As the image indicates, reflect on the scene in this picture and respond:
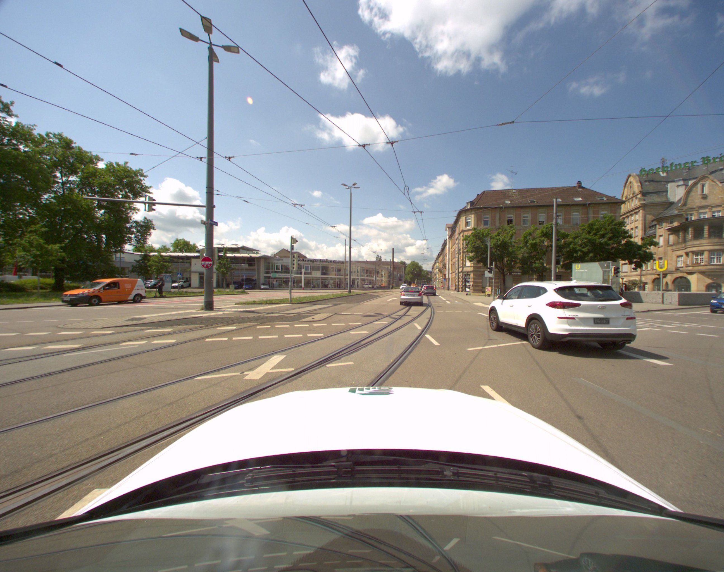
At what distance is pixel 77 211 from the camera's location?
94.8 feet

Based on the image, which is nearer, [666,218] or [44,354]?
[44,354]

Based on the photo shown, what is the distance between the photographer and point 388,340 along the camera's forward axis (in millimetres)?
7126

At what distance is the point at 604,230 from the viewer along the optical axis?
35596mm

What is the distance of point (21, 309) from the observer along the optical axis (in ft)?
52.1

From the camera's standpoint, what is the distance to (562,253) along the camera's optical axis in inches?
1614

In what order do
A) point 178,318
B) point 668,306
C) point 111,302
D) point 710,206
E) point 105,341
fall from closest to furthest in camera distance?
1. point 105,341
2. point 178,318
3. point 111,302
4. point 668,306
5. point 710,206

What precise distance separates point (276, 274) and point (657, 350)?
6201 centimetres

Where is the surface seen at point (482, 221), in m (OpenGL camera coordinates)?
(20.85, 11.19, -48.80)

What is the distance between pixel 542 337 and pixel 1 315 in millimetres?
23082

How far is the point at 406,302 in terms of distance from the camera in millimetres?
21148

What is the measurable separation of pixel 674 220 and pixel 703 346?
205 ft

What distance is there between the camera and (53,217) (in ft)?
99.5

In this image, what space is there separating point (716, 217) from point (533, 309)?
195 feet

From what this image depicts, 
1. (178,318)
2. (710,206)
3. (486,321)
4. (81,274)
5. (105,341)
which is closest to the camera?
(105,341)

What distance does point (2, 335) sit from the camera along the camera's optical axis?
289 inches

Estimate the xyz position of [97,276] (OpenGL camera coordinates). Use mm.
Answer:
(-35152, 1079, -35383)

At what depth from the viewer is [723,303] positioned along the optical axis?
751 inches

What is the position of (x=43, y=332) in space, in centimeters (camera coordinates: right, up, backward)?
(-933, -137, -782)

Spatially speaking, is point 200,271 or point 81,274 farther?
point 200,271

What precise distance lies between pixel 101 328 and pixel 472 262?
4917cm

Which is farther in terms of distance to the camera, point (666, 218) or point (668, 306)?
point (666, 218)

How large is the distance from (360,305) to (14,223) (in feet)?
119
